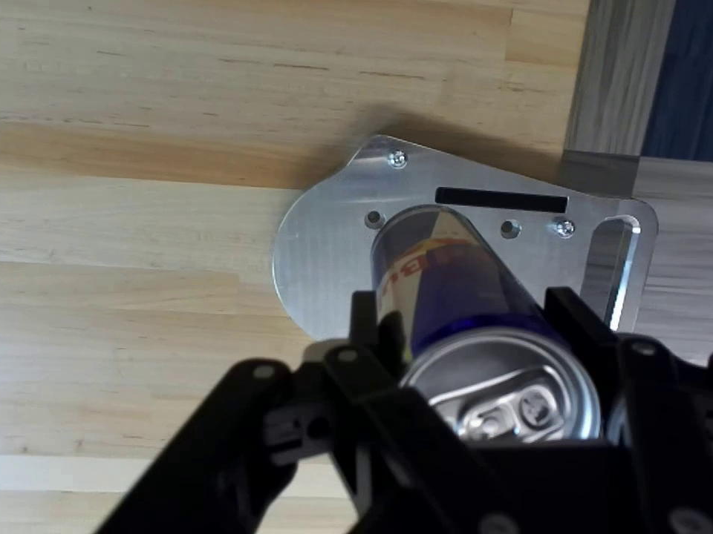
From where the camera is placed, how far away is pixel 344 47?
14.49 inches

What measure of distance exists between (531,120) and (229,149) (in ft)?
0.71

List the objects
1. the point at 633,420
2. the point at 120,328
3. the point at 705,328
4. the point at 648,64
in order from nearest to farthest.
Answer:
the point at 633,420 < the point at 120,328 < the point at 648,64 < the point at 705,328

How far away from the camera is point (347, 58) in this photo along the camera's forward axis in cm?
37.0

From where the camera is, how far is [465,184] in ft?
1.26

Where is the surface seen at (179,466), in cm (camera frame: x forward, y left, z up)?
(9.1, 3.0, -3.3)

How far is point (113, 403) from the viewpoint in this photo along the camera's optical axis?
0.44 m

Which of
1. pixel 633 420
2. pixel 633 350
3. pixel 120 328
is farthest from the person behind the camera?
pixel 120 328

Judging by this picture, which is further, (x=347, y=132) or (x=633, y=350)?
(x=347, y=132)

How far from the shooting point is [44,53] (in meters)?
0.36

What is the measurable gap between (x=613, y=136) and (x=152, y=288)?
45.15 inches

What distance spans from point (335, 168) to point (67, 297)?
0.726ft

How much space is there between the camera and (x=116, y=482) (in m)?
0.46

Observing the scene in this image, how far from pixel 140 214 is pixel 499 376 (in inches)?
13.04

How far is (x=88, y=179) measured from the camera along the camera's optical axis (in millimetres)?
385

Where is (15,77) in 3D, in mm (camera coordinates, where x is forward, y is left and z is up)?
(363, 224, 125)

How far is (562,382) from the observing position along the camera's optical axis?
5.10 inches

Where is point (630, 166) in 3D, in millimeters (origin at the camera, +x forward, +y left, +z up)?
(1281, -647, 238)

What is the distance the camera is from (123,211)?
39.2 centimetres

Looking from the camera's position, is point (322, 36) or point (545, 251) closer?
point (322, 36)

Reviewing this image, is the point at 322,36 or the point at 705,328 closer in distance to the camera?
the point at 322,36

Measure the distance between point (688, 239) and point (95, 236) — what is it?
139.6 centimetres
